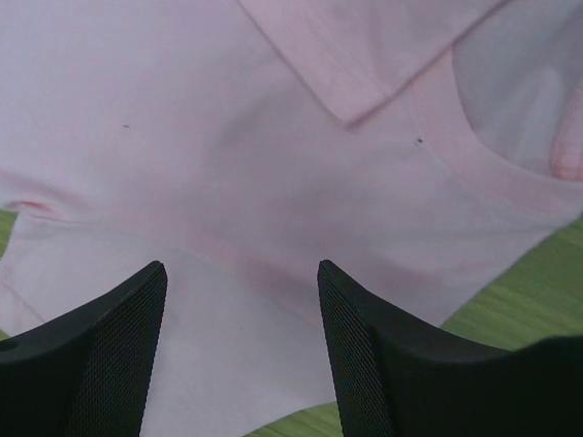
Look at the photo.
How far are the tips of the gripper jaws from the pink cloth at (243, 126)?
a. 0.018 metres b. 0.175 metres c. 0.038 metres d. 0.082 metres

d

